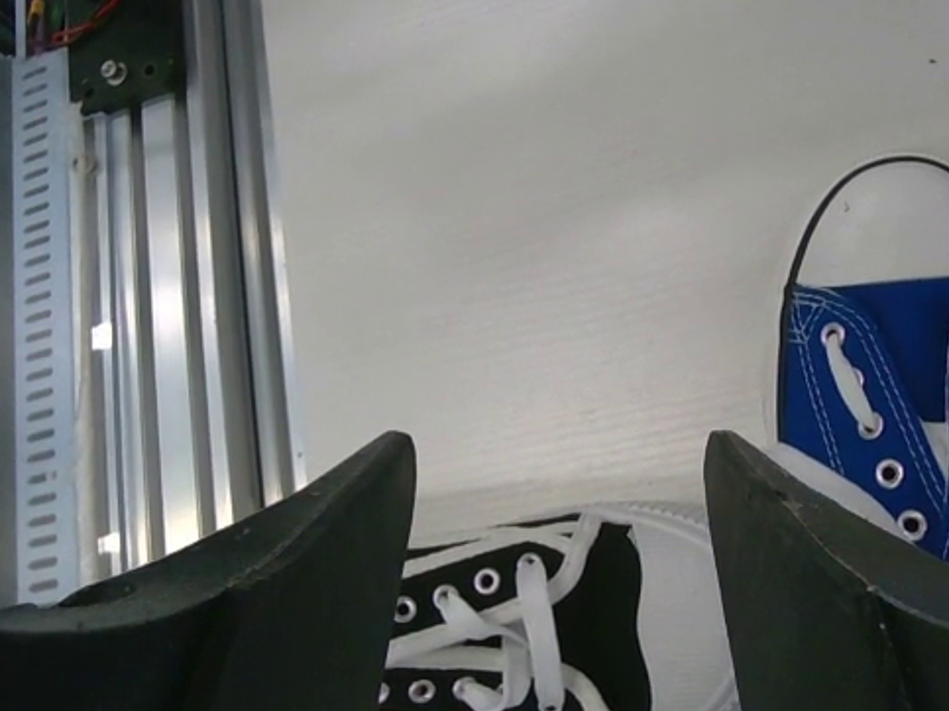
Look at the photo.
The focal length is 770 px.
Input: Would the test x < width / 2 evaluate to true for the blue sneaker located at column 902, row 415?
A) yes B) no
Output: B
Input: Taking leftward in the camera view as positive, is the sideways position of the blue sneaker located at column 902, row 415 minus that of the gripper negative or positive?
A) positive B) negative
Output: B
